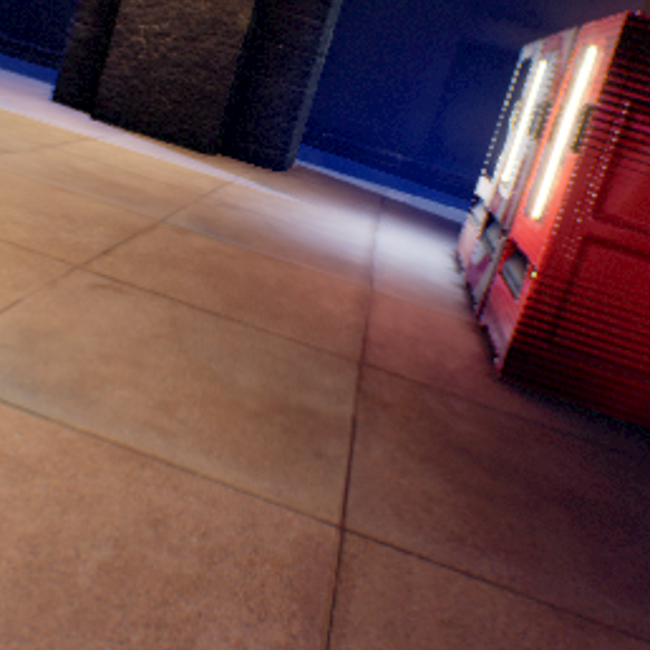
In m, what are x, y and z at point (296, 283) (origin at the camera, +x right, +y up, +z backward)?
(-0.20, 0.29, -5.11)

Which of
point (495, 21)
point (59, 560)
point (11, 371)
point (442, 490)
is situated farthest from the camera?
point (495, 21)

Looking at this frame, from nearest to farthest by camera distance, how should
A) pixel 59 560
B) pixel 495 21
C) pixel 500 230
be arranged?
1. pixel 59 560
2. pixel 500 230
3. pixel 495 21

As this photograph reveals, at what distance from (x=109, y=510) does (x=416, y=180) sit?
50.1 ft

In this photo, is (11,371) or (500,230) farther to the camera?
(500,230)

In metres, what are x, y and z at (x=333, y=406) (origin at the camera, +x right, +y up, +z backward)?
(0.02, -0.31, -3.52)

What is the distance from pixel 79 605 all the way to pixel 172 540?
1.25 feet

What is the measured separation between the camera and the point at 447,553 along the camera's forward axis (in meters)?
2.76

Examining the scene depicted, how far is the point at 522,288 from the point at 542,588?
84.7 inches

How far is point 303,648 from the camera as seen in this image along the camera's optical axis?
6.97 ft

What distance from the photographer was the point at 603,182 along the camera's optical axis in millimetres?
4278

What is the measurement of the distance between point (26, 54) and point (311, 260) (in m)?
15.6

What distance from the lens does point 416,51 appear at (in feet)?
63.4

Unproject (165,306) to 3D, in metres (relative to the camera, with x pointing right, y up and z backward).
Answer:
(-0.81, 0.11, -3.99)

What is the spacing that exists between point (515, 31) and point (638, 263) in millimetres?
16411

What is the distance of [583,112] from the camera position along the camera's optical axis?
13.9 feet

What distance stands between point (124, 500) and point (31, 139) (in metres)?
5.30

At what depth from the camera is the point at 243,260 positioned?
5225 mm

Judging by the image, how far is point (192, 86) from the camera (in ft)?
28.7

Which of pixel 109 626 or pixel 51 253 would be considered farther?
pixel 51 253

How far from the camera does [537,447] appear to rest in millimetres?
3852

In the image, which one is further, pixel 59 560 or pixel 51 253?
pixel 51 253

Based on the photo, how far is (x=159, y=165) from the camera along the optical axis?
24.7 feet
